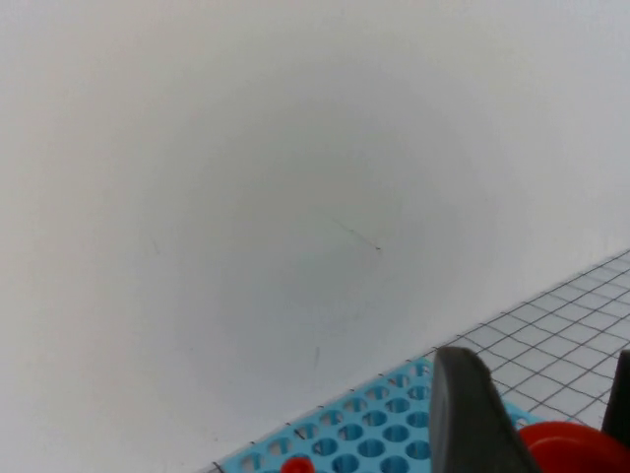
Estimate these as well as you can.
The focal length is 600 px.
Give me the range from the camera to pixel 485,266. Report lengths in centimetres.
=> 85.9 centimetres
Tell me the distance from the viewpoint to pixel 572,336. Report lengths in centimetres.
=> 82.7 centimetres
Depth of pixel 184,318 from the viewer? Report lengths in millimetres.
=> 595 millimetres
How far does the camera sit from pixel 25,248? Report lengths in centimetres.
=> 49.6 centimetres
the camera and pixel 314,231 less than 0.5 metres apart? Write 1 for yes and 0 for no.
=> 0
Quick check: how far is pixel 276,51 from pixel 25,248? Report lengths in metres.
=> 0.296 metres
